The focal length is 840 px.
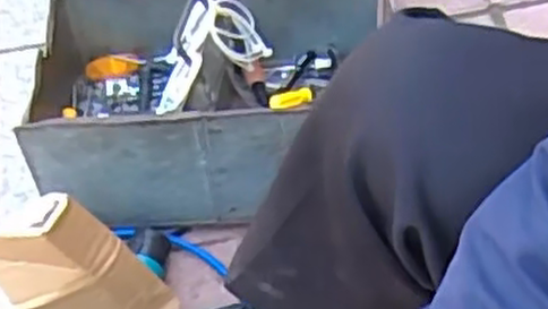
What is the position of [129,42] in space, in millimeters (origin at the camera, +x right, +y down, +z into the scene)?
(-184, -142, 1102)

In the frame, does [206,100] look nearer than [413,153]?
No

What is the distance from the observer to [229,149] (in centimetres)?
88.0

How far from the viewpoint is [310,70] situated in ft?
3.643

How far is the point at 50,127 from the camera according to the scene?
2.823 feet

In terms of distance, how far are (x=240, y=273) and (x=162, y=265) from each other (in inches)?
11.74

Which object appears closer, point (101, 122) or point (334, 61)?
point (101, 122)

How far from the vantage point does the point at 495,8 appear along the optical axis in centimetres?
119.7

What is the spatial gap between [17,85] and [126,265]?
458 millimetres

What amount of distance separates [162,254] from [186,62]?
212mm

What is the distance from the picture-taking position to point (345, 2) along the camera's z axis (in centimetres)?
107.4

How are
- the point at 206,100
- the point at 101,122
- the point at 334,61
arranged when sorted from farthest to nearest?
1. the point at 334,61
2. the point at 206,100
3. the point at 101,122

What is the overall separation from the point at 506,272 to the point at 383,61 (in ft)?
0.431

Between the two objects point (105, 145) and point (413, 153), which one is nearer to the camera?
point (413, 153)

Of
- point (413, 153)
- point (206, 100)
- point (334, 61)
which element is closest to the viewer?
point (413, 153)

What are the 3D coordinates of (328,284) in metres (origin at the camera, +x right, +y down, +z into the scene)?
(0.040, 0.095, 0.606)

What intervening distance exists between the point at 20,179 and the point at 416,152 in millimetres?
745

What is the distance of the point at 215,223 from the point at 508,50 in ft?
1.930

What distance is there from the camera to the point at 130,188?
36.00 inches

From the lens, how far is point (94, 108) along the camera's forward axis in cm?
108.3

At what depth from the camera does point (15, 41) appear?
3.985 feet

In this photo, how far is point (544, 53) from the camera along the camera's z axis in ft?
1.452

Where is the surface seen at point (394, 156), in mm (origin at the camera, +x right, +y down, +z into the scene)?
(60, 1, 418)
